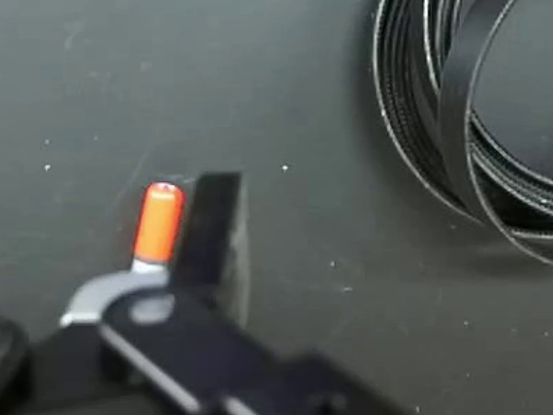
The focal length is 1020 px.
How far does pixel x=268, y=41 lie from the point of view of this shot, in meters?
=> Looks like 0.519 m.
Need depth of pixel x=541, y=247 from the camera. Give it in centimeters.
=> About 54.4 cm from the camera.
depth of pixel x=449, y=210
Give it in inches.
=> About 22.0 in.
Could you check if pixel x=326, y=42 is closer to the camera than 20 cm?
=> no
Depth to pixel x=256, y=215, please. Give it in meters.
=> Estimated at 0.545 m.
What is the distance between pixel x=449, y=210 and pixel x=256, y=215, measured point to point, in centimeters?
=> Roughly 10.6 cm.
